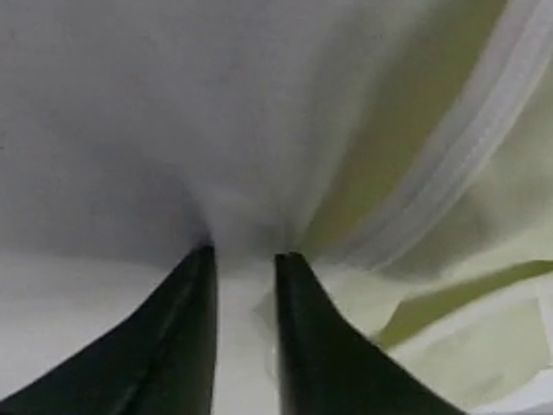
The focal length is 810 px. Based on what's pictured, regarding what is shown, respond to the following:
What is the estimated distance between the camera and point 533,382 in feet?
0.756

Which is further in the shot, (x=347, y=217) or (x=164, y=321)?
(x=347, y=217)

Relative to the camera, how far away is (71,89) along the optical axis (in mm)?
107

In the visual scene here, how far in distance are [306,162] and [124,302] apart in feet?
0.164

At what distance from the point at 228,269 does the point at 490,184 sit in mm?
51

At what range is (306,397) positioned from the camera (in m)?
0.084

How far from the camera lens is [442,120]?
0.129 meters

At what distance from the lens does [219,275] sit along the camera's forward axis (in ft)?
0.514

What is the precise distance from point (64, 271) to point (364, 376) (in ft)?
0.239

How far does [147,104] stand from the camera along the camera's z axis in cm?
11.2

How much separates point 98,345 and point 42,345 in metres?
0.071

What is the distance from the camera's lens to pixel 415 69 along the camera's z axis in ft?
0.388

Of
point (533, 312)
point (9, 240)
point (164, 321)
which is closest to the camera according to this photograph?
point (164, 321)

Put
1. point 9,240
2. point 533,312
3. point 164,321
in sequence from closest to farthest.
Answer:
point 164,321 < point 9,240 < point 533,312

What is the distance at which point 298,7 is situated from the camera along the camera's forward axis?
0.339ft

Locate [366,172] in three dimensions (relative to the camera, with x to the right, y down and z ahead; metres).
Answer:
(0.015, -0.006, 0.137)

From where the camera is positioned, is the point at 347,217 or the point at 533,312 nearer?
the point at 347,217

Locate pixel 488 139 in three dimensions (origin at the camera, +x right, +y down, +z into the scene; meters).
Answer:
(0.034, -0.011, 0.131)

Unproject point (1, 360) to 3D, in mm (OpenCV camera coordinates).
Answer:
(-56, 31, 166)

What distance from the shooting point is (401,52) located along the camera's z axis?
11.5cm

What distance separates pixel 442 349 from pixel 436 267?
43 millimetres

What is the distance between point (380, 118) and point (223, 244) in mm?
39
